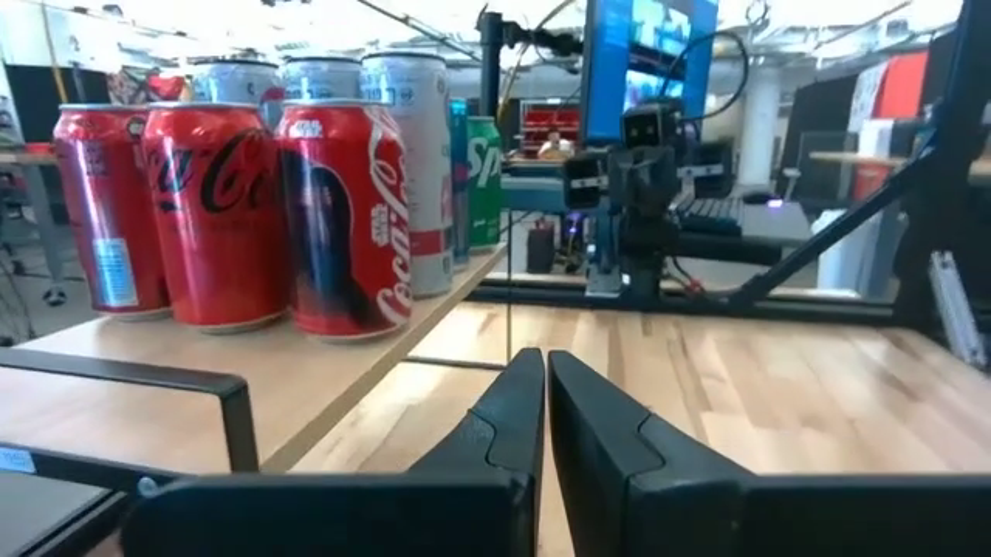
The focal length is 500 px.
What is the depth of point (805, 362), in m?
0.579
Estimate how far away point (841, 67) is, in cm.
361.9
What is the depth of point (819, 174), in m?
3.427
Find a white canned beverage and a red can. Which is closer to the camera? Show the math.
White canned beverage: at (404, 76), depth ≈ 30.0 cm
Red can: at (335, 133), depth ≈ 22.9 cm
Depths: 22.9 < 30.0
Closer: red can
